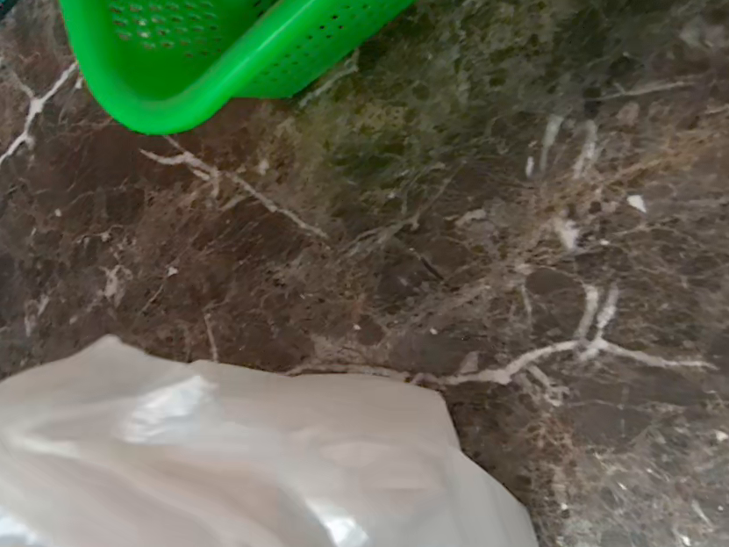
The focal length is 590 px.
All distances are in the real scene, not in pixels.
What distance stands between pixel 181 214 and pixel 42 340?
0.19 meters

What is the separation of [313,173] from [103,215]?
0.632 ft

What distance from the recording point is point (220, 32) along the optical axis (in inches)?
13.95

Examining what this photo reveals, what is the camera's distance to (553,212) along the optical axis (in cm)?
27.7

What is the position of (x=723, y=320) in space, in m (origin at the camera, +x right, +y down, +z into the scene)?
(0.147, 0.018, 0.245)

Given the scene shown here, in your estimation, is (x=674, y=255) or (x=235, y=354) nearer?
(x=674, y=255)

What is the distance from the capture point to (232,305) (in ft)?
1.24

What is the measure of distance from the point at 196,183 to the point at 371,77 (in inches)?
5.52

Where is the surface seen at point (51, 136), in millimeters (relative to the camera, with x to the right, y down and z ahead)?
(-251, -101, 471)

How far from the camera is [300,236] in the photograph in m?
0.35

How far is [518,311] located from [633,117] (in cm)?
9.4

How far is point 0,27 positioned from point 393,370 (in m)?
0.44

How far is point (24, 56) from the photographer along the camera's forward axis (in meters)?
0.49

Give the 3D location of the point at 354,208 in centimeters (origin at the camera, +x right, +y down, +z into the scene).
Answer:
(-0.6, -3.3, 33.1)

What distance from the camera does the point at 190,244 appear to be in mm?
395

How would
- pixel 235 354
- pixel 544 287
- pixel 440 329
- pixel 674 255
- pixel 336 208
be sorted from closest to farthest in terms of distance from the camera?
pixel 674 255
pixel 544 287
pixel 440 329
pixel 336 208
pixel 235 354

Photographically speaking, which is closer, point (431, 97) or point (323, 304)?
point (431, 97)

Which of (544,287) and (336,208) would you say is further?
(336,208)

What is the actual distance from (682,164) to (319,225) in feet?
0.61

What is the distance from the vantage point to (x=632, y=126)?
0.858 feet

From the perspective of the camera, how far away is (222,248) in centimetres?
38.2

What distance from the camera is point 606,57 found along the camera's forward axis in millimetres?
266

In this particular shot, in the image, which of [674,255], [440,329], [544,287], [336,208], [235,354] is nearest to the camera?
[674,255]
